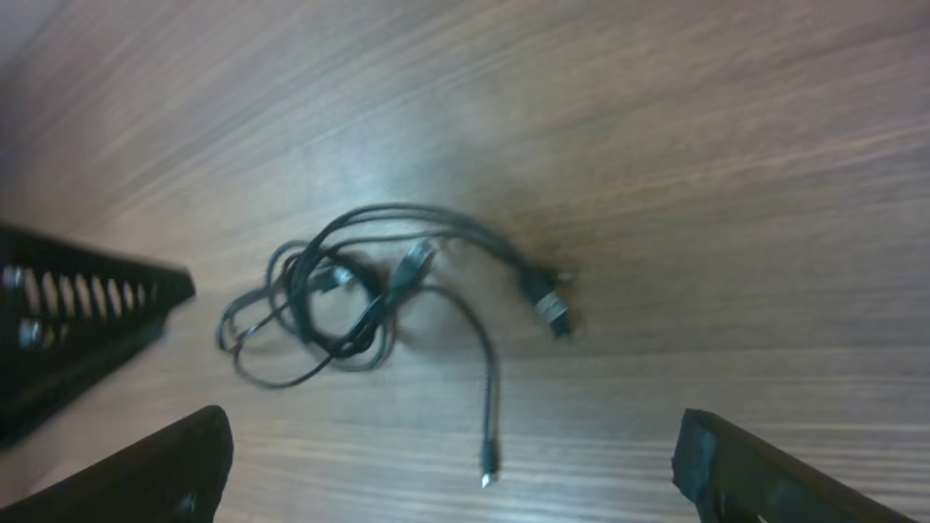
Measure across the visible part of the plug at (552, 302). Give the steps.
Real size: about 4.2 cm
Opposite edges: (529, 271), (572, 328)
Size in the image = sqrt((572 - 529)^2 + (328 - 271)^2) = 71 px
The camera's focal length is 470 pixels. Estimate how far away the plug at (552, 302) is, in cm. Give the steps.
Distance = focal length * real size / size in the image = 470 * 4.2 / 71 = 27.8 cm
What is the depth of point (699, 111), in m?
0.24
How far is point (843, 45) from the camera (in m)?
0.21
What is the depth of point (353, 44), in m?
0.35
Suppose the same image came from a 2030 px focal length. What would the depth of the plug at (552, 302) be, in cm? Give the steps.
Distance = focal length * real size / size in the image = 2030 * 4.2 / 71 = 120.1 cm
